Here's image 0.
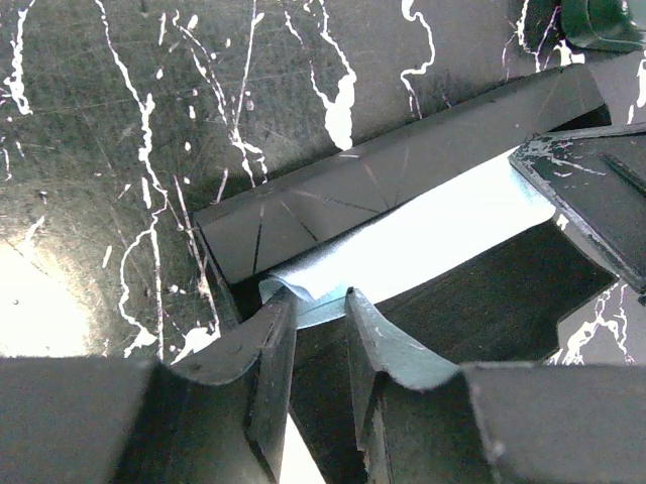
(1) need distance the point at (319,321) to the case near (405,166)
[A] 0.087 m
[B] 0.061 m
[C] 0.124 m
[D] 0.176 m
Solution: [B] 0.061 m
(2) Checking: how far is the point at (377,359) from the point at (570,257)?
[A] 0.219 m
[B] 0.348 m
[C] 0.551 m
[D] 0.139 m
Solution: [D] 0.139 m
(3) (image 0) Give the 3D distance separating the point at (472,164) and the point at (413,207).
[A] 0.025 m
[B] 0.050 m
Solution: [A] 0.025 m
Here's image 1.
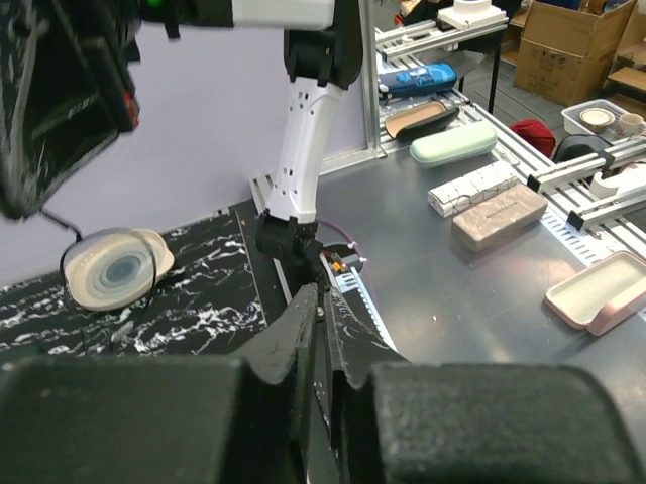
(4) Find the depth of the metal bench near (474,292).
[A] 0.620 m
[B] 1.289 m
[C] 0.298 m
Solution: [A] 0.620 m
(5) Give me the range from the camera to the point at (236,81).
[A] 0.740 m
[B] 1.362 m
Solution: [A] 0.740 m
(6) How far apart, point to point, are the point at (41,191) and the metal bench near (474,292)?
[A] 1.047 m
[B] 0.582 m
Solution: [B] 0.582 m
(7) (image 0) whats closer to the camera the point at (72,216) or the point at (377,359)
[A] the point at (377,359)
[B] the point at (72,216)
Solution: [A] the point at (377,359)
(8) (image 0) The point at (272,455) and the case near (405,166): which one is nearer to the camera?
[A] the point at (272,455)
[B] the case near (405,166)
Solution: [A] the point at (272,455)
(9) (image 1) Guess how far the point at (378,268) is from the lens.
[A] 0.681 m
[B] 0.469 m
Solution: [A] 0.681 m
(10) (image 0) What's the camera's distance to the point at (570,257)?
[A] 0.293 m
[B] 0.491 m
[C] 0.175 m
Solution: [C] 0.175 m
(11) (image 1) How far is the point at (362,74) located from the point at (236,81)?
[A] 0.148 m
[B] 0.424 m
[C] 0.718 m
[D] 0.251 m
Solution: [D] 0.251 m
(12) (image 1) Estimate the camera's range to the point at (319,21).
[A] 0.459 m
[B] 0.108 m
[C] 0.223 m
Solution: [A] 0.459 m
